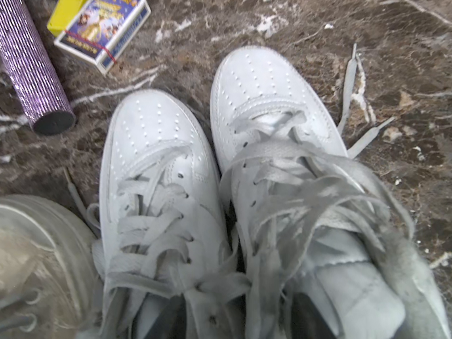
How far ahead, along the approach direction, is the white sneakers seen at (231, 171) from the gripper fingers?
About 0.070 meters.

Which direction, up or down in its own view, must the hand go to point right at the white sneakers seen at (231, 171)?
The gripper should go up.

